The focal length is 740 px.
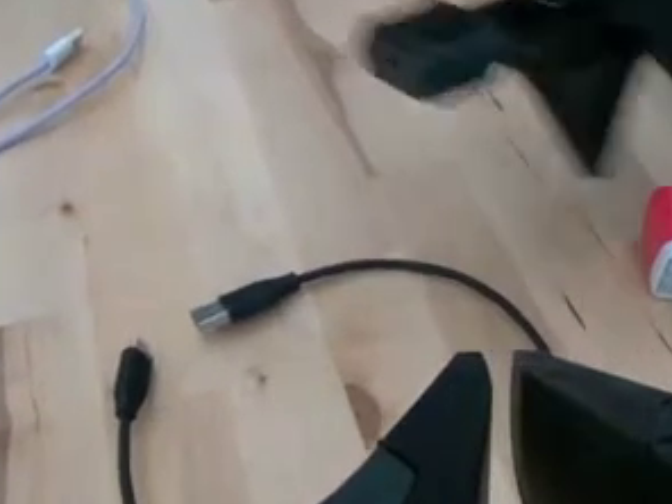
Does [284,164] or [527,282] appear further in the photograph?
[284,164]

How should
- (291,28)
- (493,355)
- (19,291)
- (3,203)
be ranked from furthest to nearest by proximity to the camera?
1. (291,28)
2. (3,203)
3. (19,291)
4. (493,355)

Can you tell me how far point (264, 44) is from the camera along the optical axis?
426 mm

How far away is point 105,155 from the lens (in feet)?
1.228

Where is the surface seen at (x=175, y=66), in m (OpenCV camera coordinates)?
(-0.086, -0.101, 0.416)

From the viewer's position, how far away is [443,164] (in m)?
0.358

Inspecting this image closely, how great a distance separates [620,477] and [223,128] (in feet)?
1.116

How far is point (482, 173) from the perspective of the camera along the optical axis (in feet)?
1.155

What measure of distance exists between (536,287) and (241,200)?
0.463ft

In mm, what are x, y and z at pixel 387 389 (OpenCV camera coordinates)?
(20, 53, 282)

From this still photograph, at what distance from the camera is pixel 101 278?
1.070 ft

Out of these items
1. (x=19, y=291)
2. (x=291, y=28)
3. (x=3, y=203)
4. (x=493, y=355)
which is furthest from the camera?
(x=291, y=28)

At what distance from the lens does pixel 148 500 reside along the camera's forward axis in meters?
0.262

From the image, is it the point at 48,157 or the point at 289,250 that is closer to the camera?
the point at 289,250

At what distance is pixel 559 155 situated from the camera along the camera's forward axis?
0.357 meters

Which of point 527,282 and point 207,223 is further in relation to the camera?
point 207,223

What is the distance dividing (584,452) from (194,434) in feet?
0.735

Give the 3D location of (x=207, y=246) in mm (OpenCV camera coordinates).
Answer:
(-55, -2, 334)

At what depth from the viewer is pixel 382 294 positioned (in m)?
0.311

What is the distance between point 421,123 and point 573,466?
0.316 m

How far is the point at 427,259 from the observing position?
12.63 inches

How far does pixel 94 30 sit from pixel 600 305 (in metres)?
0.323
